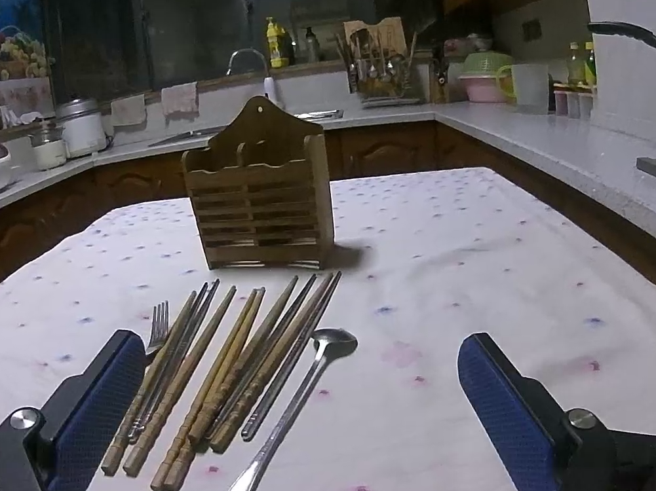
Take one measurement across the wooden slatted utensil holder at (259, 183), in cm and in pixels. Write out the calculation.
Real size ≈ 19.1 cm
Edges: (249, 100), (264, 264)
Apparent size = sqrt((264 - 249)^2 + (264 - 100)^2) = 165 px
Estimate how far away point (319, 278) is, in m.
0.405
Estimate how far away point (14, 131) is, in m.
1.645
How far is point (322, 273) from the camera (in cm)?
41.5
